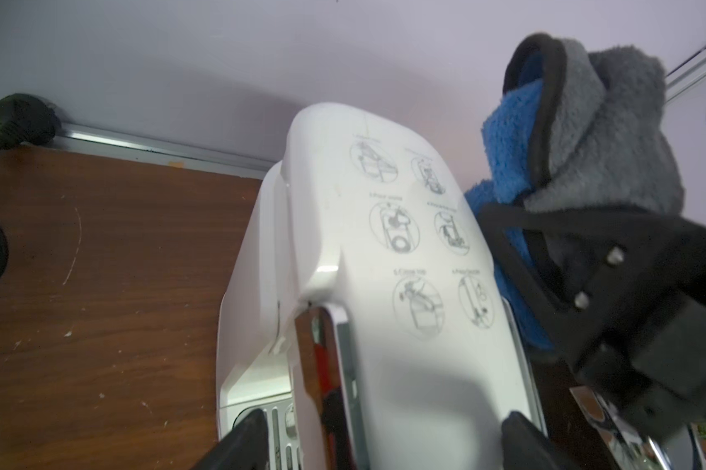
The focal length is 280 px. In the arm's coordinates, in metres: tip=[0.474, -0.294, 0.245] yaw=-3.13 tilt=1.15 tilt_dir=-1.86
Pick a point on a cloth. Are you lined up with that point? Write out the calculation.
Cloth: at (577, 147)
Where the gripper would land if it went straight down: (382, 406)
Error right in the image ~ 0.057 m
Error up in the image ~ 0.093 m
Image right, in the arm's axes = (cos(yaw), sin(yaw)) = (cos(-3.13), sin(-3.13)) = (-1.000, -0.012)
Image up, in the arm's axes = (-sin(yaw), cos(yaw)) = (0.012, -1.000)
Move = error right * image right + error up * image up = 0.057 * (-1.000, -0.012) + 0.093 * (0.012, -1.000) = (-0.056, -0.094) m
New position = tip + move = (0.474, -0.294) + (-0.056, -0.094) = (0.418, -0.388) m
Length of the move = sqrt((-0.056)**2 + (-0.094)**2) = 0.109 m
Lined up (within 0.02 m)? 0.109 >= 0.02, so no
